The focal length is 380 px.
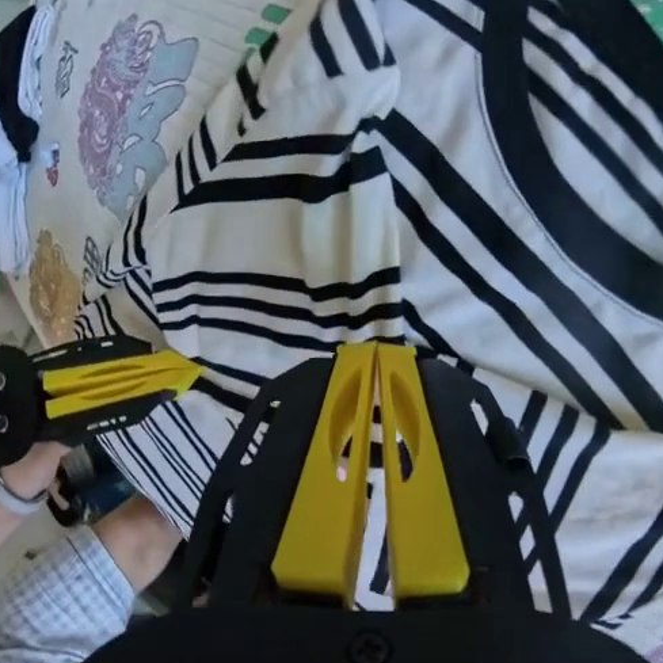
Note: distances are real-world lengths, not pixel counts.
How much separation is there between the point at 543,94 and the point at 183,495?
0.403 meters

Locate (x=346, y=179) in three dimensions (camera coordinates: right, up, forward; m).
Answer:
(0.005, 0.066, 0.159)

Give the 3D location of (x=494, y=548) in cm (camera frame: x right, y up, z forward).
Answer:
(2.8, -3.9, 5.7)

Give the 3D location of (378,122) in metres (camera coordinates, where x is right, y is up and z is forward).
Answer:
(0.018, 0.090, 0.149)

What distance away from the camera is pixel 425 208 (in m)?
0.147

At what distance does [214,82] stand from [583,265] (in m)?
0.218

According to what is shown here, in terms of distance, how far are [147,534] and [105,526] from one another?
0.067 meters

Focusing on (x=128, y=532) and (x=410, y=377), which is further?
(x=128, y=532)

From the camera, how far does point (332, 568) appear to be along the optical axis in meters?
0.058

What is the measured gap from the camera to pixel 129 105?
242mm

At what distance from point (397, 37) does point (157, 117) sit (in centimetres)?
17.6

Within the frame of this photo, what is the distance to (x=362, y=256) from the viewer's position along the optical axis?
0.163 m

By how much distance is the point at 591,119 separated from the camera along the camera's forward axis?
10.0 centimetres

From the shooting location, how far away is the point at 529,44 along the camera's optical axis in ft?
0.338

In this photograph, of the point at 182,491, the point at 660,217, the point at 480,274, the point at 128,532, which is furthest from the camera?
the point at 128,532

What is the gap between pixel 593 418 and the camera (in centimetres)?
12.8

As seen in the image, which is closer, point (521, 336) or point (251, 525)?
point (251, 525)

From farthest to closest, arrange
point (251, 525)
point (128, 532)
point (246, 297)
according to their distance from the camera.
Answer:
1. point (128, 532)
2. point (246, 297)
3. point (251, 525)

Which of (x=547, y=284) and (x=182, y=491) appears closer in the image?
(x=547, y=284)

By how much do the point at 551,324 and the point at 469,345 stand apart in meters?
0.036

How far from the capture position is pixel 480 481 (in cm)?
6.9

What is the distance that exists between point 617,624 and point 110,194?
473 mm

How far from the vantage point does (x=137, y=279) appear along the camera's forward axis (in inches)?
10.81
